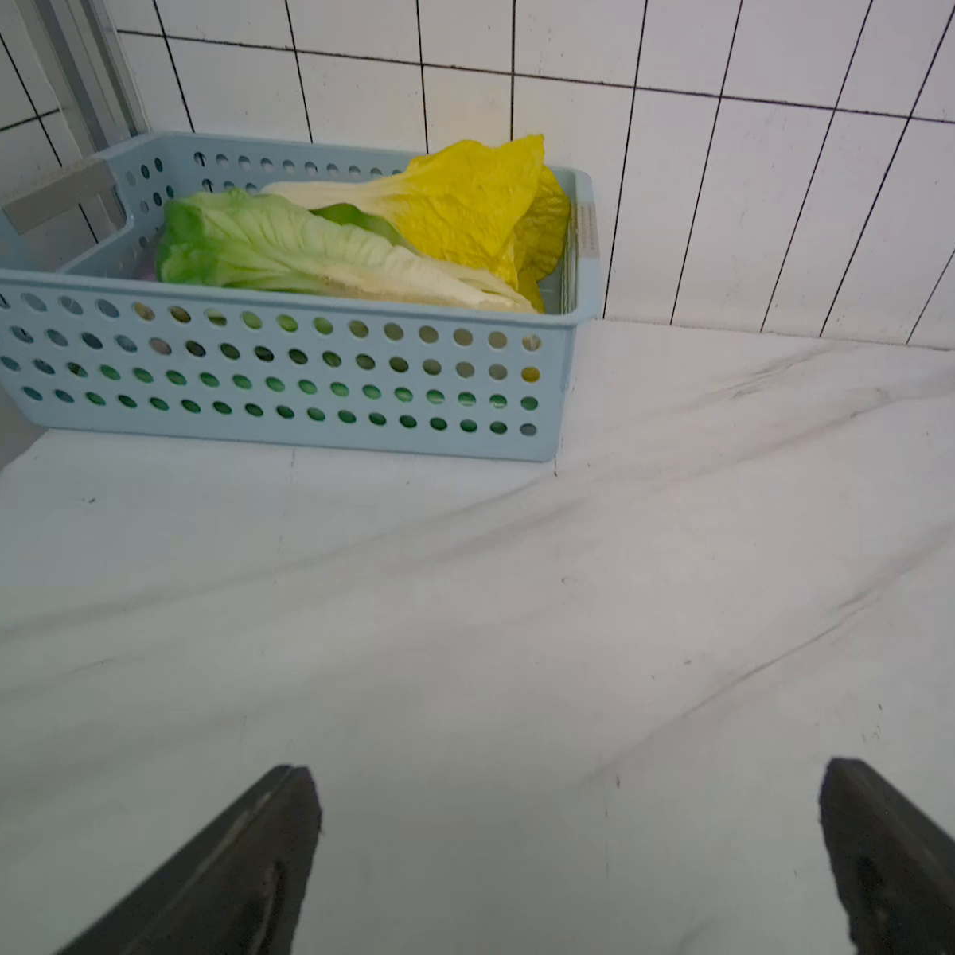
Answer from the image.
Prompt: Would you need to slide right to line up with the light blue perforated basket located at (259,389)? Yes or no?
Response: No.

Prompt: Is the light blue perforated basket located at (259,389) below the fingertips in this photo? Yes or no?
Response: No.

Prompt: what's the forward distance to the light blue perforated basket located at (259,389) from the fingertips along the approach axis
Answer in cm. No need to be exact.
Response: Approximately 19 cm.

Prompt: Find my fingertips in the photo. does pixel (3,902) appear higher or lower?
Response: Lower.

